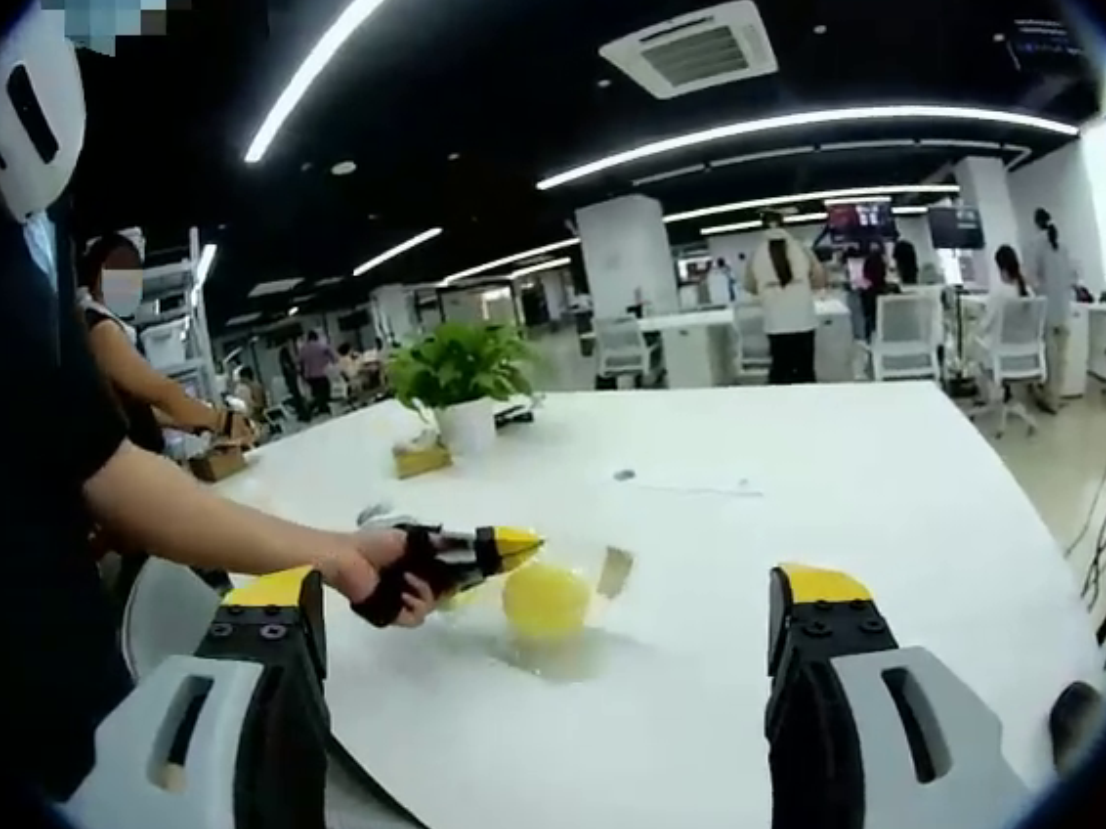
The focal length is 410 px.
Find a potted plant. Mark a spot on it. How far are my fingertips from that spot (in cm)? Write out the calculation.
Where the fingertips would meet: at (579, 563), depth: about 12.8 cm
Potted plant: at (460, 370), depth: about 92.3 cm
Forward = object depth - fingertip depth = 92.3 - 12.8 = 79.5 cm
Right of the fingertips: about -20.4 cm
Down from the fingertips: about -11.0 cm
Distance = sqrt(forward^2 + right^2 + down^2) = sqrt(79.5^2 + (-20.4)^2 + (-11.0)^2) = 82.8 cm
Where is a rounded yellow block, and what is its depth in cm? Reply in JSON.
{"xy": [544, 595], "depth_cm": 33.6}
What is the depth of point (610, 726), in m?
0.243
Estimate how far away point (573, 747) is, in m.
0.228
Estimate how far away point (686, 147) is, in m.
3.986
